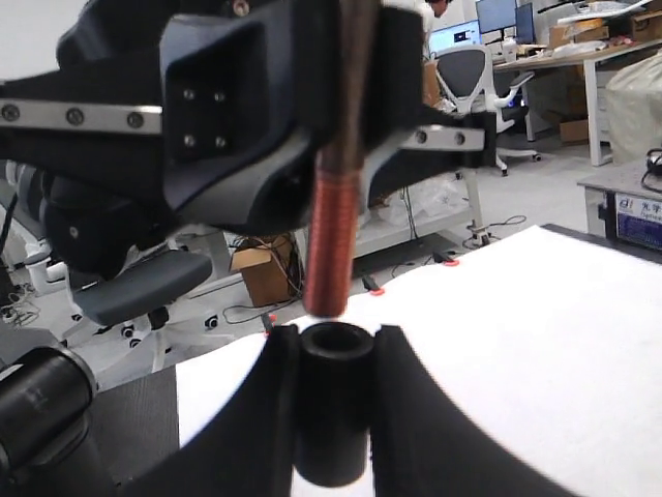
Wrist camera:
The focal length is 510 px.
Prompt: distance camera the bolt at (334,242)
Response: 0.110 m

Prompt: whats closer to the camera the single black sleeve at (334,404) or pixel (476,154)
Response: the single black sleeve at (334,404)

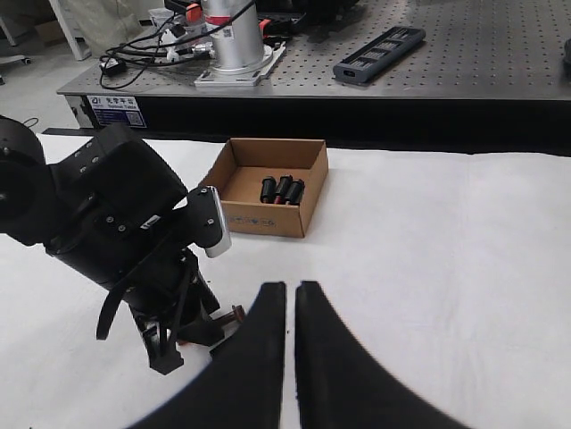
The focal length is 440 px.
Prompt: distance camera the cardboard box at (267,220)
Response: 0.529 m

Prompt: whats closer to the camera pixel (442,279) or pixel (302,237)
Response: pixel (442,279)

